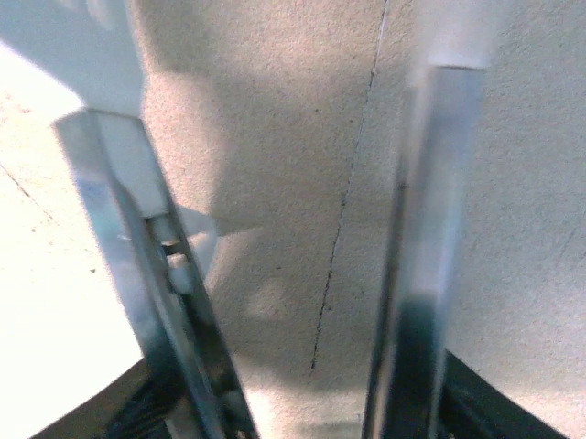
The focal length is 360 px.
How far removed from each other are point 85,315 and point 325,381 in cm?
7.2

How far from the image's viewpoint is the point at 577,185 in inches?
3.61

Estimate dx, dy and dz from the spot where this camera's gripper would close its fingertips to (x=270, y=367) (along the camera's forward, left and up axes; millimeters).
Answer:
(8, 8, -11)

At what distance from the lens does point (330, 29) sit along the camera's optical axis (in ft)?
0.288

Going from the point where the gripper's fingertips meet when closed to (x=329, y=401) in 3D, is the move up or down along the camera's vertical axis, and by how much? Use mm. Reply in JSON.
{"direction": "down", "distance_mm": 21}

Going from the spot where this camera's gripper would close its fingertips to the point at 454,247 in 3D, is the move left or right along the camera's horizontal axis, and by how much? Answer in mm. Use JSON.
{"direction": "right", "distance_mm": 42}

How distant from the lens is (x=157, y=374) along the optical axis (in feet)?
0.223

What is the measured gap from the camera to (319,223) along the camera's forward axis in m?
0.096

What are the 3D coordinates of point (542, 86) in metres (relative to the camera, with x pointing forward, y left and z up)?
(0.088, -0.062, 0.033)

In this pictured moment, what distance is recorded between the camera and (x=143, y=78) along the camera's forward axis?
91 millimetres

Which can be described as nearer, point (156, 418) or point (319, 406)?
point (156, 418)

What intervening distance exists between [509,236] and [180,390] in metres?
0.088

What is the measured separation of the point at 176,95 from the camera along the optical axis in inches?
3.61

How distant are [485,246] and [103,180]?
92 mm

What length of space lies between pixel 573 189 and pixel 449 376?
0.064 metres

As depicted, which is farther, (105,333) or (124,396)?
(105,333)

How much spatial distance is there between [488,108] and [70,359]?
13.5 centimetres

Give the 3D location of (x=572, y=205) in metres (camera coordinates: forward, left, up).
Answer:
(0.093, -0.073, 0.003)

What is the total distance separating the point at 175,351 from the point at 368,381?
6.0 centimetres

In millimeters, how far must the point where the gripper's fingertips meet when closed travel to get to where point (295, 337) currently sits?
6

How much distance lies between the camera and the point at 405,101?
0.295 ft

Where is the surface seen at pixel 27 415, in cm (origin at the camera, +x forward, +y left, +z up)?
(10.9, 8.1, -6.1)

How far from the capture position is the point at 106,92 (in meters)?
0.092

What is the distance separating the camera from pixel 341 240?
0.096 metres
